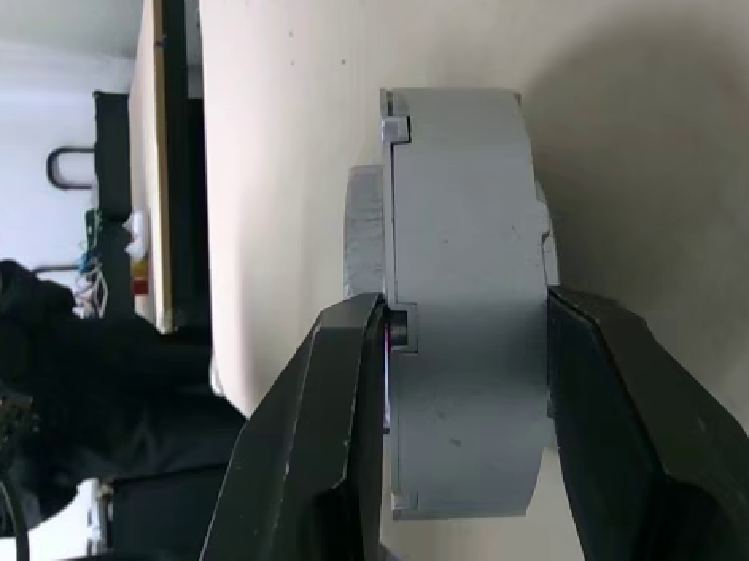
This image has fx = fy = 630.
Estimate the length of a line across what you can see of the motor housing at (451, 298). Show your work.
Actual size ≈ 7.3 cm
Endpoints: (451, 89), (451, 517)
Apparent size = 517 - 89 = 428 px
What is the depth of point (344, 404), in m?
0.068
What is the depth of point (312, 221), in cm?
32.4
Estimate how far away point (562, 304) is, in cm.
8.9
